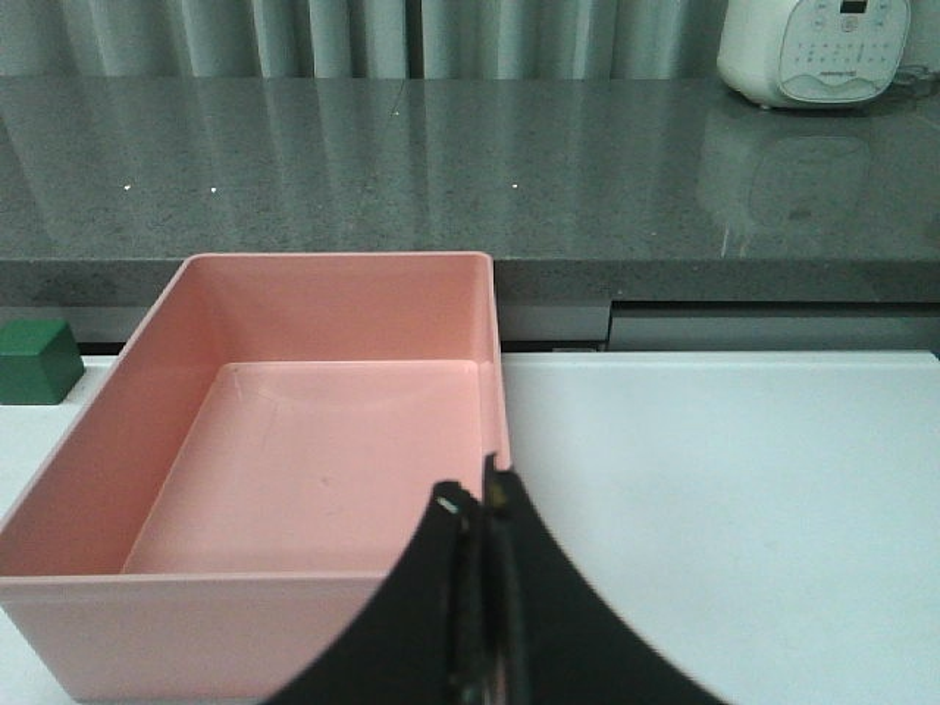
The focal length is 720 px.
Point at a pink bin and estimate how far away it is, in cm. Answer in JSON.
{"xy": [88, 522], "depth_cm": 40.2}
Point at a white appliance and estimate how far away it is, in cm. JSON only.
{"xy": [832, 52], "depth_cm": 86.6}
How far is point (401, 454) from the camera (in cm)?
52.1
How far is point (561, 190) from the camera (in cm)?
71.8
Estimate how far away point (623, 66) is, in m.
1.129
